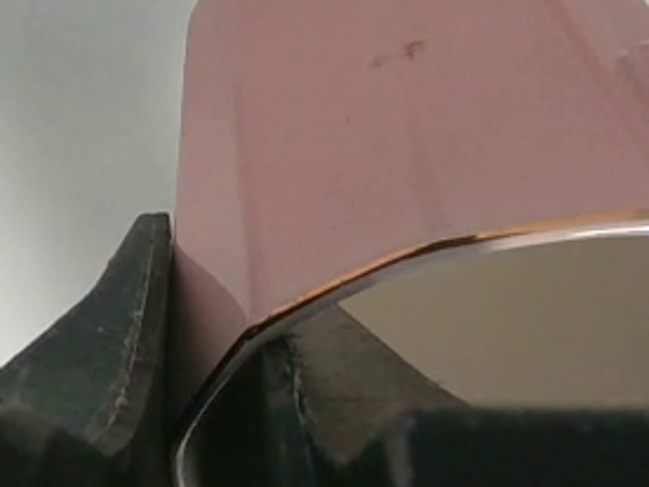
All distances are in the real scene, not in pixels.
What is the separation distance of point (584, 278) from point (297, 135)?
65 millimetres

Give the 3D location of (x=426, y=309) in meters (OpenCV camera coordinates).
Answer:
(0.017, 0.011, 0.159)

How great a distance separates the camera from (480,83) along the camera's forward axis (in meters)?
0.103

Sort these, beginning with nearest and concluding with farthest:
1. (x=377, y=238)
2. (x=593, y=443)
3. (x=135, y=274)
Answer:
(x=593, y=443), (x=377, y=238), (x=135, y=274)

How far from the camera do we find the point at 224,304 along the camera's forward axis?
0.098 m

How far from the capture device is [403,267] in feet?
0.289

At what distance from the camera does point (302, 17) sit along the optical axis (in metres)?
0.124

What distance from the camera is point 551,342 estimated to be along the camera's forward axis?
0.503 ft

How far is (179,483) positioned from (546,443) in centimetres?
8.1

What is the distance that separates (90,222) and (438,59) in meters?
0.187

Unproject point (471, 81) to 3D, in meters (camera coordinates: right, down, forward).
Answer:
(0.016, -0.018, 0.103)

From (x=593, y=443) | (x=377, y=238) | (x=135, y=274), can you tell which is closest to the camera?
(x=593, y=443)

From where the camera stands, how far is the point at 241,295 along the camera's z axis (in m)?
0.096

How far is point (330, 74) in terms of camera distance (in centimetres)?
11.2

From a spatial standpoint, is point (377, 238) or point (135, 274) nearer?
point (377, 238)

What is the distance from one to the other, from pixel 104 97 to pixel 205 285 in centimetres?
15.6

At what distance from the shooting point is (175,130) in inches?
10.02

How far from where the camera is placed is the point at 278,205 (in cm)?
10.0

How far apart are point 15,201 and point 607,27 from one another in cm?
19.9

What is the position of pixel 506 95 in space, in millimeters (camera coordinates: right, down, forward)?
(19, -16, 101)

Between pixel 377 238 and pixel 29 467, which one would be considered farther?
pixel 377 238

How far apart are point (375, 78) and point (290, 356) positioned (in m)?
0.035
